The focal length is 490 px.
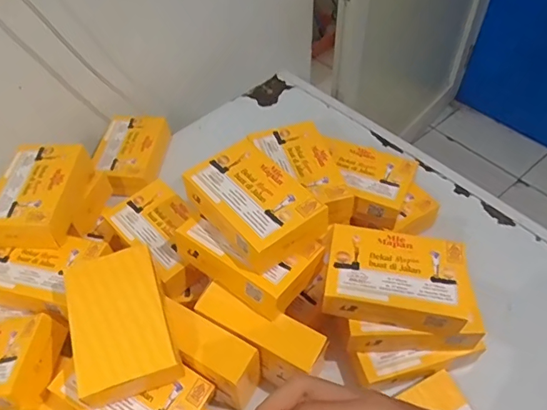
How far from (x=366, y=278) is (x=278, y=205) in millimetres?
131

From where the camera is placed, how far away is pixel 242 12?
1.137 m

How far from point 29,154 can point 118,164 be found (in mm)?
156

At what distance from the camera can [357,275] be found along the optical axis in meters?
0.571

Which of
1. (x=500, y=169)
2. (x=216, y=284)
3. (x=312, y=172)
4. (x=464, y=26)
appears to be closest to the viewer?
(x=216, y=284)

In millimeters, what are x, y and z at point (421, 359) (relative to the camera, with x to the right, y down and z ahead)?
(183, 192, 614)

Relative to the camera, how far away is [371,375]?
1.952 ft

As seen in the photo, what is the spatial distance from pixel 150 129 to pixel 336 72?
75.1cm

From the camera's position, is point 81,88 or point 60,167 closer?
point 60,167

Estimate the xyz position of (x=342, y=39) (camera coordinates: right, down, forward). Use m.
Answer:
(0.193, -0.466, 1.389)

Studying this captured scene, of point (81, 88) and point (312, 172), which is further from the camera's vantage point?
point (81, 88)

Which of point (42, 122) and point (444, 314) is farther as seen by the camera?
point (42, 122)

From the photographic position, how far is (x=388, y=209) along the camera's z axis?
704mm

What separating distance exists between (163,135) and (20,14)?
1.033 ft

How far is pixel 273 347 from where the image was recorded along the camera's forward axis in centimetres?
56.2

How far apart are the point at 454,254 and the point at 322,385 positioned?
0.322 metres

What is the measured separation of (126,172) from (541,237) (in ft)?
2.233

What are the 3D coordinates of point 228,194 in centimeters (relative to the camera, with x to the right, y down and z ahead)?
(-5.4, -1.3, 58.3)

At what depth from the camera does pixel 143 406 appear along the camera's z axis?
21.20 inches

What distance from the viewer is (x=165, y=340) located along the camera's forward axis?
520mm

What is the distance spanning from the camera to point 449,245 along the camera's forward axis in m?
0.590

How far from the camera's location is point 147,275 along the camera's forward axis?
562 mm

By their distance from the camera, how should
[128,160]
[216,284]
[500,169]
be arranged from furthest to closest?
[500,169], [128,160], [216,284]
